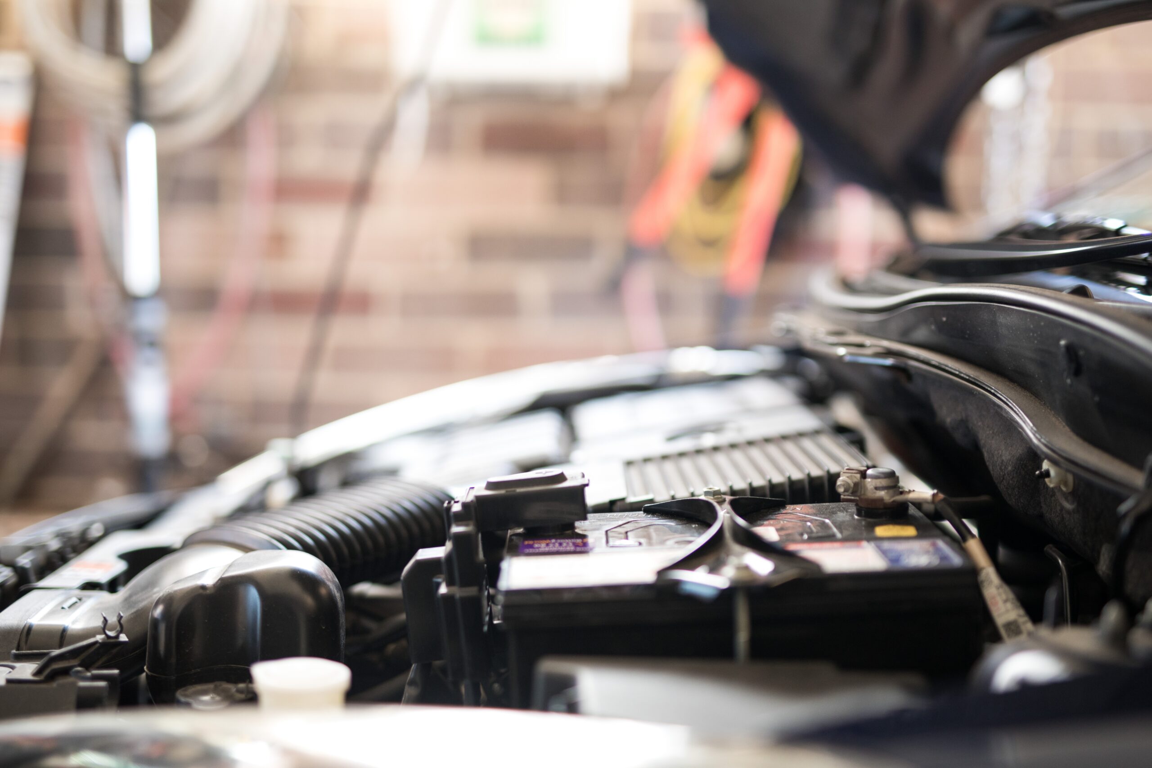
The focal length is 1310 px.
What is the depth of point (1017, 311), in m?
0.696
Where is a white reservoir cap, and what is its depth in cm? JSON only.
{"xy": [301, 683], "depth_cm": 61.9}
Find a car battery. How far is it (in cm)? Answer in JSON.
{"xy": [784, 618], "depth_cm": 60.3}
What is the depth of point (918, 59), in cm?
114.9
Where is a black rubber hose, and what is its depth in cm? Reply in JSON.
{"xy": [344, 526], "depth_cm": 85.1}
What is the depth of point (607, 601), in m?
0.605
